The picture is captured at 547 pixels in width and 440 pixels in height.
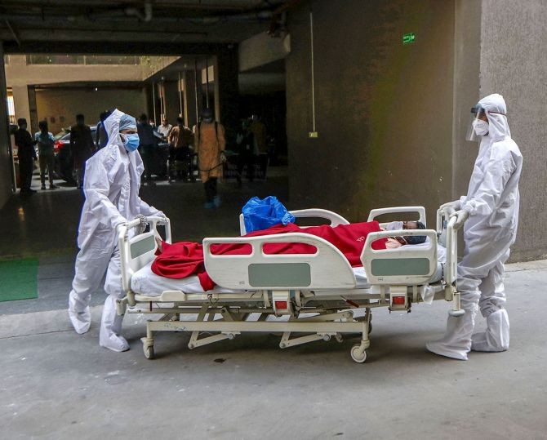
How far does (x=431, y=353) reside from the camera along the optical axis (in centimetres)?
457

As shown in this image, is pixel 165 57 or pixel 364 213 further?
pixel 165 57

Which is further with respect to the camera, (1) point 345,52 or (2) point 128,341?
(1) point 345,52

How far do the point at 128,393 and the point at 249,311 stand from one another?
0.99 metres

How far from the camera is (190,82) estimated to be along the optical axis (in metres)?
21.2

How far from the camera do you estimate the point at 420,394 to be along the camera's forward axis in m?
3.90

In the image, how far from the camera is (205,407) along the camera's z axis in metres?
3.84

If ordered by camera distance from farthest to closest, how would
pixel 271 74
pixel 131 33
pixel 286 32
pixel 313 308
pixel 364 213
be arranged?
1. pixel 271 74
2. pixel 131 33
3. pixel 286 32
4. pixel 364 213
5. pixel 313 308

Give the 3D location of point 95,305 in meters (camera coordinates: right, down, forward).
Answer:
(-1.68, 0.81, 6.12)

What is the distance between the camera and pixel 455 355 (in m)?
4.45

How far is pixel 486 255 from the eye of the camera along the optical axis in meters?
4.47

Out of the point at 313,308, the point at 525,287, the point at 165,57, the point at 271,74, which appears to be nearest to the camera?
the point at 313,308

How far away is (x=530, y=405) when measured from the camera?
3.72 metres

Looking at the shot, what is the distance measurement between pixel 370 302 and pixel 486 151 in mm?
1324

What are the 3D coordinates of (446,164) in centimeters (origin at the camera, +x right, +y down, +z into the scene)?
(186, -60, 699)

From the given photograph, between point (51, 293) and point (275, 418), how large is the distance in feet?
11.8

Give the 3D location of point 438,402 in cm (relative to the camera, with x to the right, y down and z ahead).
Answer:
(97, 106, 379)

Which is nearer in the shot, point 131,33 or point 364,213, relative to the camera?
point 364,213

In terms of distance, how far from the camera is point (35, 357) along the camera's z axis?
4812 mm

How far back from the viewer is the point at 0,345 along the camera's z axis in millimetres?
5105

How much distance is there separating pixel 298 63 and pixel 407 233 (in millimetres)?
7190

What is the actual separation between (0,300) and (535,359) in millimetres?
4836

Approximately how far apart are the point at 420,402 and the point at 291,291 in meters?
1.03
